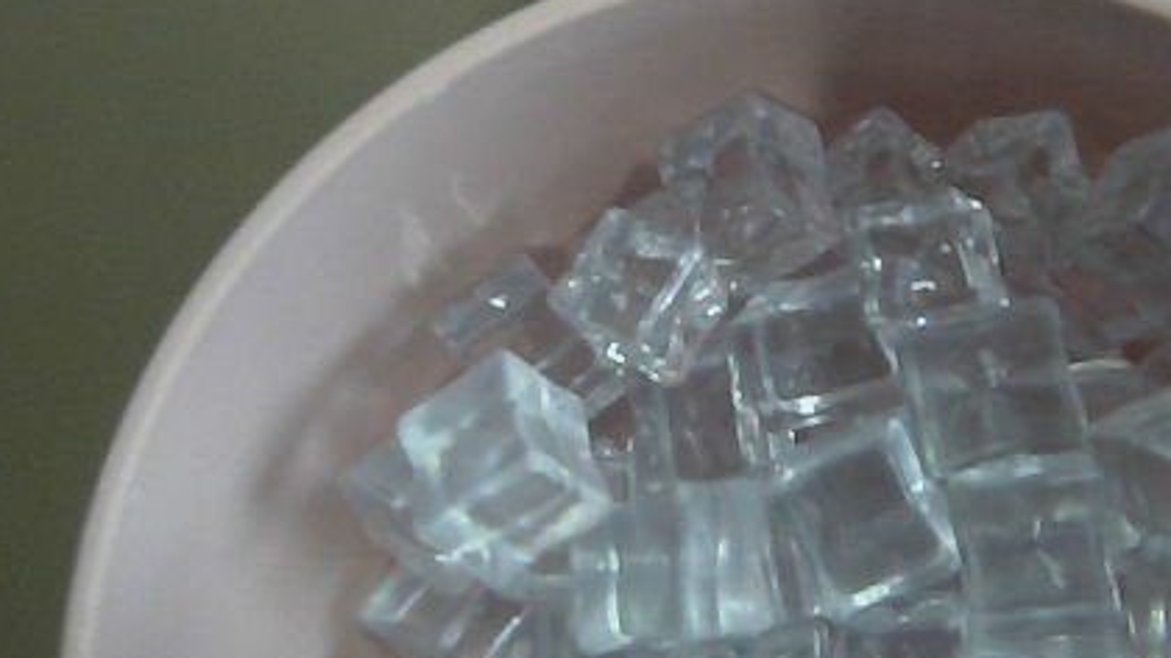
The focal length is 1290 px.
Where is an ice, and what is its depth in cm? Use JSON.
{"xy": [748, 165], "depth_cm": 20.7}
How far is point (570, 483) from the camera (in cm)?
18.4
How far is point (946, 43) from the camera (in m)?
0.18
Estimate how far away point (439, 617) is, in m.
0.21
